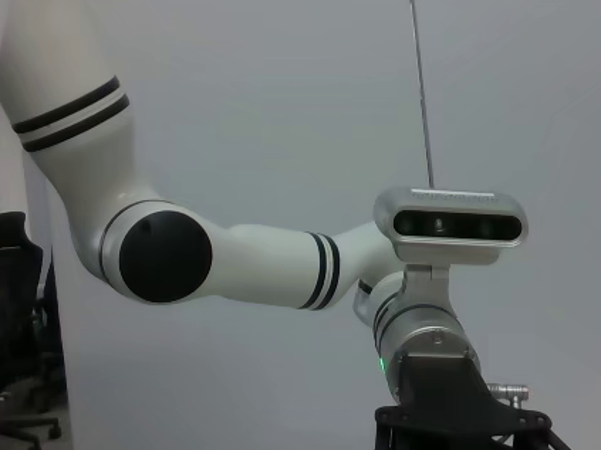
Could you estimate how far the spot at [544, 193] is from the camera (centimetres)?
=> ~90.8 cm
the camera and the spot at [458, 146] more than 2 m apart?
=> no
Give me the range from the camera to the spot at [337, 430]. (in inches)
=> ~36.3 in
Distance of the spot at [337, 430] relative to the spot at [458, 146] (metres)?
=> ~0.328 m
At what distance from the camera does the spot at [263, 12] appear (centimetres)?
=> ~89.1 cm
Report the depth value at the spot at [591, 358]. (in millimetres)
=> ~920 mm
